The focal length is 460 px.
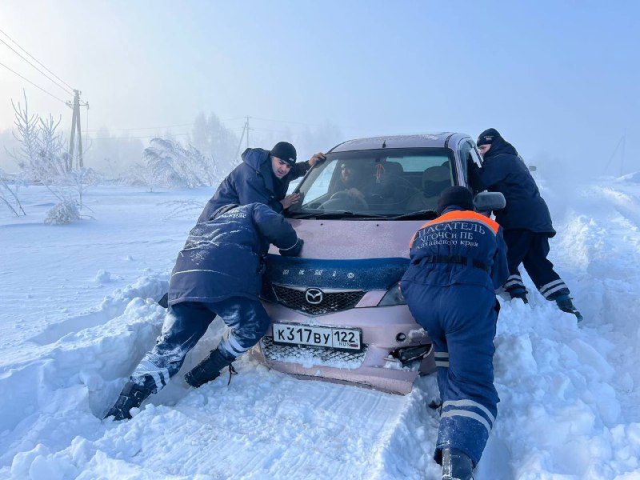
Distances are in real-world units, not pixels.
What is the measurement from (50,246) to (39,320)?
3806 mm

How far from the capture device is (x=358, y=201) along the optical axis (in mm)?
4223

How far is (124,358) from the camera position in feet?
10.5

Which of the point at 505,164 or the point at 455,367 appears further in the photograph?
the point at 505,164

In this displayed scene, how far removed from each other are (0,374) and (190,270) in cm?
124

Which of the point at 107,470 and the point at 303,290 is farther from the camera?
the point at 303,290

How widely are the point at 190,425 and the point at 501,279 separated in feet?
6.75

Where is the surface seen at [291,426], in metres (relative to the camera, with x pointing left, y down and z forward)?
(0.16, 1.05, 2.62)

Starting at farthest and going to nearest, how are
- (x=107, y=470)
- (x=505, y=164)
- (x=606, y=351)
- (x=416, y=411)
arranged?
(x=505, y=164), (x=606, y=351), (x=416, y=411), (x=107, y=470)

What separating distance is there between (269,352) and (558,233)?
7.87 meters

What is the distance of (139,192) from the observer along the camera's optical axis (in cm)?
1975

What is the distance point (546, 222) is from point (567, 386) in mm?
2279

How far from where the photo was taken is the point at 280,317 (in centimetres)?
308

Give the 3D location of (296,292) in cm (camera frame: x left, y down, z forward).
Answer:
(16, 35, 307)

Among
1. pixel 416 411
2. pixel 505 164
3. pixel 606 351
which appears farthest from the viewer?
pixel 505 164

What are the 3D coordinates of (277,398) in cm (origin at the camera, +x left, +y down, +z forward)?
(27, 100, 292)

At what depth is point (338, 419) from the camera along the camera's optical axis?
8.76ft

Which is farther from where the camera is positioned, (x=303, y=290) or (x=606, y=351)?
(x=606, y=351)

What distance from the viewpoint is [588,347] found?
3299mm

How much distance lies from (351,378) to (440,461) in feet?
2.63

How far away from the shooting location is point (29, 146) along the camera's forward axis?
17875 mm

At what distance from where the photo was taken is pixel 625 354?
352 centimetres

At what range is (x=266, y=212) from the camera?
3205mm
